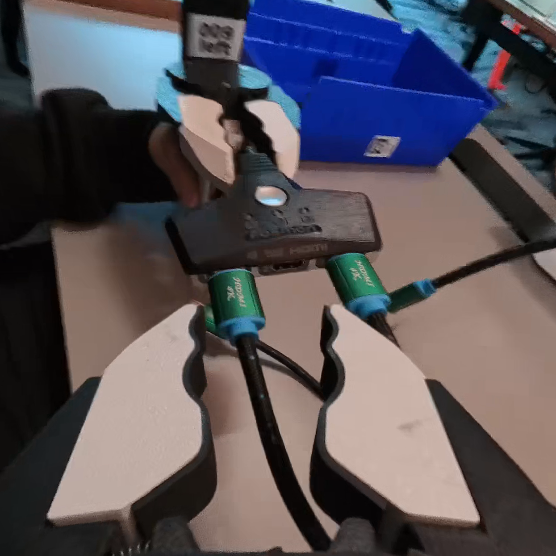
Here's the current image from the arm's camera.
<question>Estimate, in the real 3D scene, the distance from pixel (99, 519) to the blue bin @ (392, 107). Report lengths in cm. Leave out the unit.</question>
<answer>50.4</answer>
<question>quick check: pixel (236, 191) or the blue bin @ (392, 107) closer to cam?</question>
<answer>pixel (236, 191)</answer>
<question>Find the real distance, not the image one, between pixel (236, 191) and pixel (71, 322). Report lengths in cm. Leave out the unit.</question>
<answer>17.2</answer>
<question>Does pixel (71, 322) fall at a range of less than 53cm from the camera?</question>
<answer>Yep.</answer>
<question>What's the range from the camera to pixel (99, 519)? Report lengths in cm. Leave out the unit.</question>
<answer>5.4</answer>
